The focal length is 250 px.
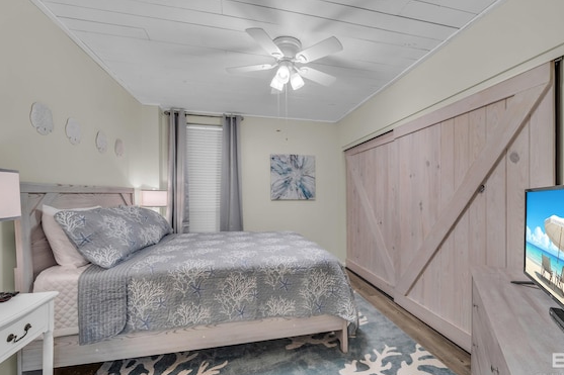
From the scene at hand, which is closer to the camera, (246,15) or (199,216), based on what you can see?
(246,15)

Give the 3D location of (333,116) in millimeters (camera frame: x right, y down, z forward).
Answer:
(862, -1171, 4094)

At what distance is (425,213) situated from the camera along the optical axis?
2.33 m

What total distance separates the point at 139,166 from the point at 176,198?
647mm

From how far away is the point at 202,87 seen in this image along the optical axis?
3.00 meters

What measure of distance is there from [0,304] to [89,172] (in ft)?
4.70

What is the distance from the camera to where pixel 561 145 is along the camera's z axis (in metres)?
1.30

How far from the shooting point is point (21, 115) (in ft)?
5.50

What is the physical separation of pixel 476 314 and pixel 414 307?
123 centimetres

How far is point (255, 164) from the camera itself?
13.6 feet

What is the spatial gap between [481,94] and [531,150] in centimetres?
55

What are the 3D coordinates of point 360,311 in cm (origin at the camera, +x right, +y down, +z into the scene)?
(82, 128, 258)

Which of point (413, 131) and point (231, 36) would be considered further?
point (413, 131)

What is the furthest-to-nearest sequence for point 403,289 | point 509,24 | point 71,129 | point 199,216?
point 199,216
point 403,289
point 71,129
point 509,24

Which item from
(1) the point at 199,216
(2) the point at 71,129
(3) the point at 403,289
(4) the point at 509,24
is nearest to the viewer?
(4) the point at 509,24

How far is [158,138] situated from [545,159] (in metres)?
3.98

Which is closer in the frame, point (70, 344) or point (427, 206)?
point (70, 344)

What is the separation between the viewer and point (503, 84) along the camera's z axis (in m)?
1.59

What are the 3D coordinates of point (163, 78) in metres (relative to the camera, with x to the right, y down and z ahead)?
(-1.28, -1.19, 2.79)

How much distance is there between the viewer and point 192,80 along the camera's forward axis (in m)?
2.81

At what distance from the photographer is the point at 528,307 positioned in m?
1.03

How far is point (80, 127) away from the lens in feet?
7.48

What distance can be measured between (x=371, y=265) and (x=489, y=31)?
279cm
